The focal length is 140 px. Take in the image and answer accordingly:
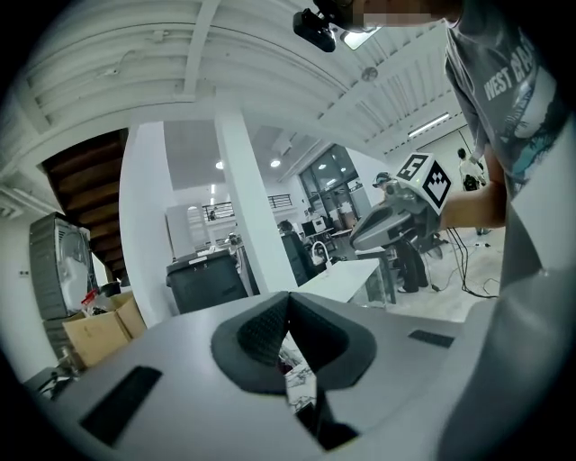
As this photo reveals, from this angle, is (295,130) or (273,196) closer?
(295,130)

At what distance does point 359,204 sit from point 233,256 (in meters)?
5.670

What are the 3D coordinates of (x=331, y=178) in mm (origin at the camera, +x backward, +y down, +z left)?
(-5663, -2194, -1958)

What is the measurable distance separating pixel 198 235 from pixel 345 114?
314.1 cm

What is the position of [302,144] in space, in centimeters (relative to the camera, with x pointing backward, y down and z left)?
(-466.2, -317.9, -58.4)

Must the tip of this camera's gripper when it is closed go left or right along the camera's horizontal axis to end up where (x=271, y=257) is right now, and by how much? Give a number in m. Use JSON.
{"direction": "left", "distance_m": 0.112}

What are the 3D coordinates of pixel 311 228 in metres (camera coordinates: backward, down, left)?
(-4.380, 0.004, -0.796)

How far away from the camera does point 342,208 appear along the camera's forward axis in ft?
18.424

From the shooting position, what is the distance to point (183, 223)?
1.716 meters

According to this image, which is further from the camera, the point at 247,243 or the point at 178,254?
the point at 178,254

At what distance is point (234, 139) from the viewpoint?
0.921 metres

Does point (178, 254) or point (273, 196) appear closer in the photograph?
point (178, 254)

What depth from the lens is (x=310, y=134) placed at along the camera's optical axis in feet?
6.225

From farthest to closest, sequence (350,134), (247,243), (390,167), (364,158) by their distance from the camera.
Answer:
(364,158), (390,167), (350,134), (247,243)

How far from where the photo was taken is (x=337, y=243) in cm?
441.4

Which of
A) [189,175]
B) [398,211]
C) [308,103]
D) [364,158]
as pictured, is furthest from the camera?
[364,158]

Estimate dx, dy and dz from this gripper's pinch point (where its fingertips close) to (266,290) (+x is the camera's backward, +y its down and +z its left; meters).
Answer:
(-0.718, 0.350, 0.141)

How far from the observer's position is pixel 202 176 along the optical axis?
3.398 m

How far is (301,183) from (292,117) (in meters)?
4.465

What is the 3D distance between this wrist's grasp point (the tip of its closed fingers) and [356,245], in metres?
0.154

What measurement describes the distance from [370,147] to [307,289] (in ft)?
13.563

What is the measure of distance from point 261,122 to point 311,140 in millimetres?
3929

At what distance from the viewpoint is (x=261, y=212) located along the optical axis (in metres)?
0.902

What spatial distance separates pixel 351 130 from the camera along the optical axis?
2363mm

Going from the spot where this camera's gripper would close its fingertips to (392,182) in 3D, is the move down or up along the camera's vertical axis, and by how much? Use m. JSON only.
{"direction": "up", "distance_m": 0.135}

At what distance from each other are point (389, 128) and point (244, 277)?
14.330ft

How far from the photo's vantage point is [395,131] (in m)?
2.481
